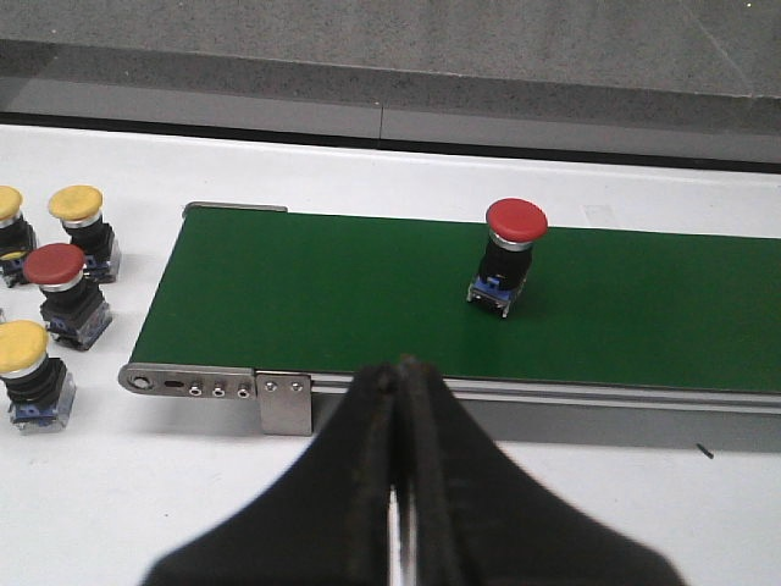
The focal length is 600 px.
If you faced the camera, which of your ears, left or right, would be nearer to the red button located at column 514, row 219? left
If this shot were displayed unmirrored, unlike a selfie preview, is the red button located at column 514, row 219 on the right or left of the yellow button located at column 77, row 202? right
